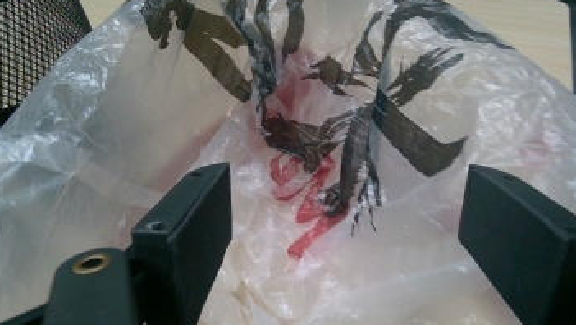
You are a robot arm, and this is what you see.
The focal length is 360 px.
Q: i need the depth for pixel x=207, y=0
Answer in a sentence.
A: The camera's distance to pixel x=207, y=0 comes out to 193 mm.
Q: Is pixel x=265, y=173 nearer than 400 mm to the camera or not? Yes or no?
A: yes
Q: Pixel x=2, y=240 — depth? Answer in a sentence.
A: From the lens, pixel x=2, y=240 is about 119 mm away.
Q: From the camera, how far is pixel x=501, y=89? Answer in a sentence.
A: The image puts pixel x=501, y=89 at a depth of 136 mm.
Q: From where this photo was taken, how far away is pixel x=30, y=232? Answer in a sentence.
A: The z-distance from the camera to pixel x=30, y=232 is 126 mm.
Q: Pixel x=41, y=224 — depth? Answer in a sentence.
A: Pixel x=41, y=224 has a depth from the camera of 130 mm.
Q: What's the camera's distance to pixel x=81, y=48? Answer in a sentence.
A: The depth of pixel x=81, y=48 is 155 mm.
